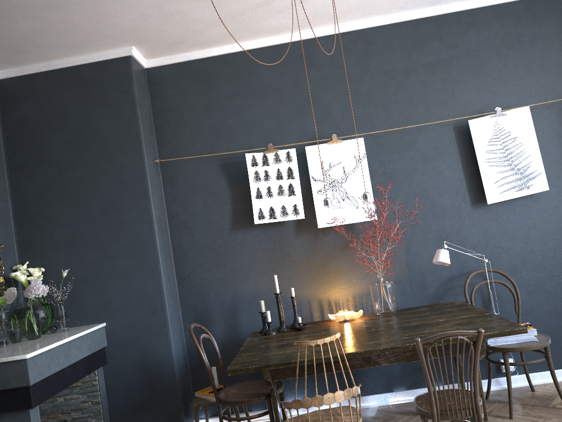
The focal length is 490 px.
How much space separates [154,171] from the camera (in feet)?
12.6

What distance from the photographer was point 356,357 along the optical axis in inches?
111

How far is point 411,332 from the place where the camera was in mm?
2841

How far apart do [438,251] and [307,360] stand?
1.25 metres

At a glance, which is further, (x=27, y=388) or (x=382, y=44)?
(x=382, y=44)

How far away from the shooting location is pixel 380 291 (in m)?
3.50

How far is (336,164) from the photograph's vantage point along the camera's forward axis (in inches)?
149

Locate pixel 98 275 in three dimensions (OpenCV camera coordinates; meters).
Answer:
(-1.38, 0.42, 3.67)

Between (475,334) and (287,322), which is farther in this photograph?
(287,322)

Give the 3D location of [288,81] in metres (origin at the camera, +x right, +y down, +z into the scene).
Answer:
(0.06, -1.11, 3.93)

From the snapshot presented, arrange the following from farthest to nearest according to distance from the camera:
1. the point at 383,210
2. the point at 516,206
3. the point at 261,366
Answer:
the point at 516,206
the point at 383,210
the point at 261,366

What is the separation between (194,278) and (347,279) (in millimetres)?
1225

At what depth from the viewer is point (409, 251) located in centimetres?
381

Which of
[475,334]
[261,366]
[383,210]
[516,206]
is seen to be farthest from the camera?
[516,206]

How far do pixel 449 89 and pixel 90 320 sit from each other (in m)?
3.29

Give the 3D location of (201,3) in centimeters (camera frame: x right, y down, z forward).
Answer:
(-53, -142, 322)

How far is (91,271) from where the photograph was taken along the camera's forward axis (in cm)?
367

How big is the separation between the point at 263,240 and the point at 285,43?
1605 mm

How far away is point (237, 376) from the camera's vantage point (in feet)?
12.7

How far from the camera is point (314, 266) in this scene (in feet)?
12.7

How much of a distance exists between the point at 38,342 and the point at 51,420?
81 cm

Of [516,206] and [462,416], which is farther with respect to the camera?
[516,206]

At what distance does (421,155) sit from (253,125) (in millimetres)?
1358
